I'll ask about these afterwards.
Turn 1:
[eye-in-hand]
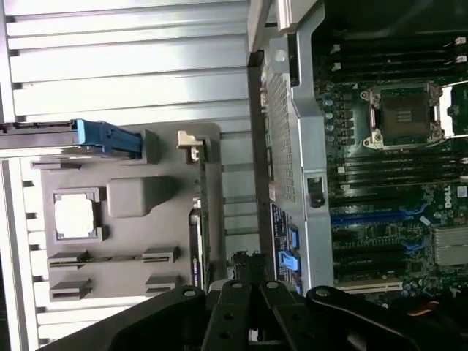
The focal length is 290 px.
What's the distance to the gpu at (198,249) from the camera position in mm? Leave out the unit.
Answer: 273
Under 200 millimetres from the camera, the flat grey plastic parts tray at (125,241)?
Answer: no
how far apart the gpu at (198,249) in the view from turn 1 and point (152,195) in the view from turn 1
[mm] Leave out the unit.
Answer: 73
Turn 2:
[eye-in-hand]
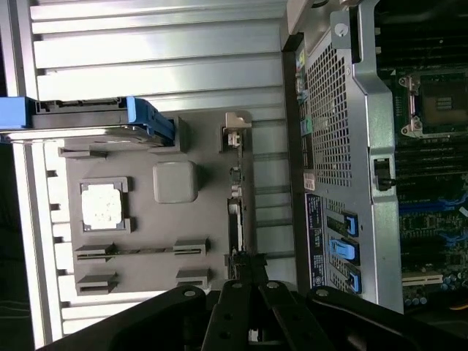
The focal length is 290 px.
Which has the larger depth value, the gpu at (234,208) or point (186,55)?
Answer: point (186,55)
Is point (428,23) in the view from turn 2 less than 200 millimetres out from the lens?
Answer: no
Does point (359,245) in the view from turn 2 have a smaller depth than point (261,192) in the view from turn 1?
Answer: yes
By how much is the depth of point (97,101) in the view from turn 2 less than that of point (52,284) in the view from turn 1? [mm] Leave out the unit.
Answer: 161
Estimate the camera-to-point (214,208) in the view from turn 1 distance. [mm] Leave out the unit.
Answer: 347
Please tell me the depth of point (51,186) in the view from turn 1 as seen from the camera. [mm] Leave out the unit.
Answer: 339
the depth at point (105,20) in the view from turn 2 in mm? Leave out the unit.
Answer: 332
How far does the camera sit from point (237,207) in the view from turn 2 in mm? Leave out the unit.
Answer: 262
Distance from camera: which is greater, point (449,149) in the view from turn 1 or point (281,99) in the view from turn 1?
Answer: point (449,149) in the view from turn 1
